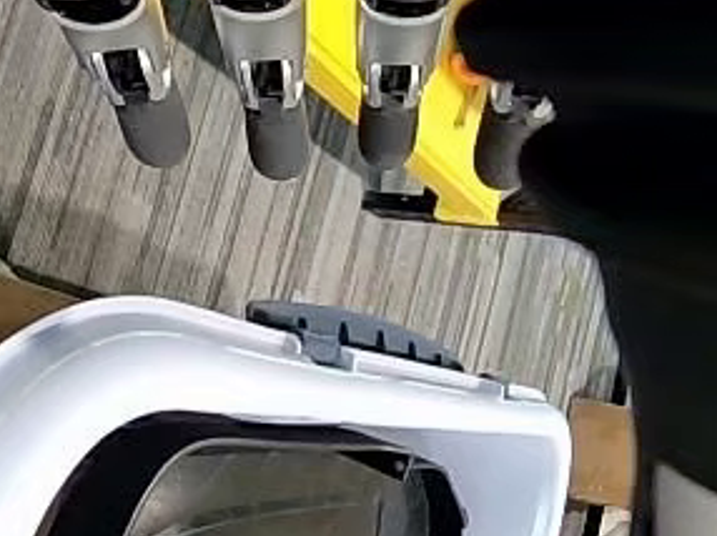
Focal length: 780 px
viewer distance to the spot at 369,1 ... 144 mm
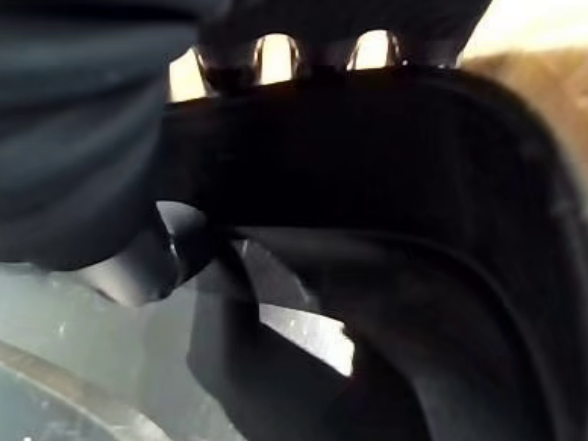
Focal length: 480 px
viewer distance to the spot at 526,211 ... 87 mm
